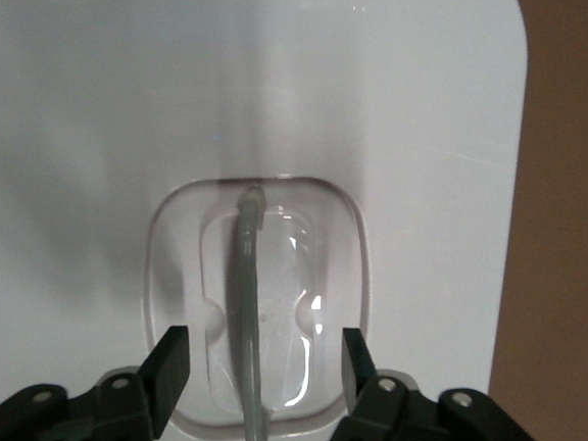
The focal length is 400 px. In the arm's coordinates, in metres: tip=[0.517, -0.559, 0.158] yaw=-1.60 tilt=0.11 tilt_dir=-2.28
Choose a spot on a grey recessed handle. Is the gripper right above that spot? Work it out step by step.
Grey recessed handle: pixel (248, 310)
Spot straight below the gripper: (263, 327)
Error right in the image ≈ -0.006 m
Error up in the image ≈ 0.012 m
Image right, in the arm's axes = (cos(yaw), sin(yaw)) = (cos(-1.60), sin(-1.60)) = (-0.029, -1.000)
Image up, in the arm's axes = (-sin(yaw), cos(yaw)) = (1.000, -0.029)
Move = error right × image right + error up × image up = -0.006 × (-0.029, -1.000) + 0.012 × (1.000, -0.029) = (0.012, 0.006) m
Target = tip + move = (0.517, -0.559) + (0.012, 0.006) = (0.529, -0.553) m
Distance to move = √(0.012² + 0.006²) = 0.013 m
Lined up (within 0.02 m)? 0.013 < 0.02, so yes
